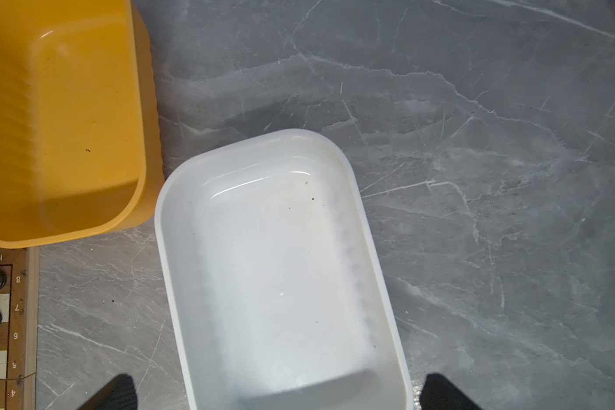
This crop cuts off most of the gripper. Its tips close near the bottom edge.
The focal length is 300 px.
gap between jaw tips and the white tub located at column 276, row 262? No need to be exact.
About 196 millimetres.
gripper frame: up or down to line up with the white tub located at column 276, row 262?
Down.
